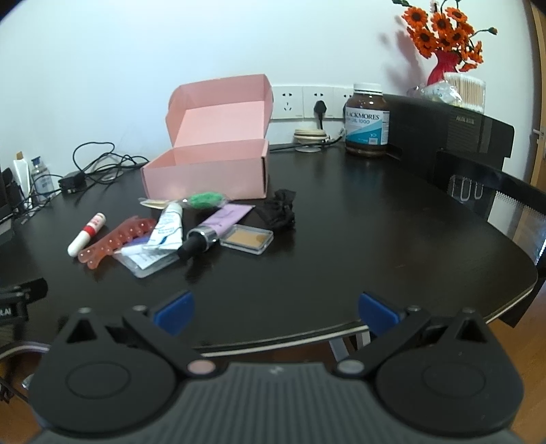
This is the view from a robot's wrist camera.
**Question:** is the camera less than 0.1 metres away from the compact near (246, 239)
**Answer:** Nope

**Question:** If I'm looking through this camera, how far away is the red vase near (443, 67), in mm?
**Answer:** 463 millimetres

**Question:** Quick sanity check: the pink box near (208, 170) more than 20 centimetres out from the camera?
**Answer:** Yep

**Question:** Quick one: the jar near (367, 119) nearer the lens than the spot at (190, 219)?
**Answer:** Nope

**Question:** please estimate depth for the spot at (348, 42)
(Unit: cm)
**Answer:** 53.5 centimetres

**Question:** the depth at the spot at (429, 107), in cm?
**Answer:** 38.5 centimetres

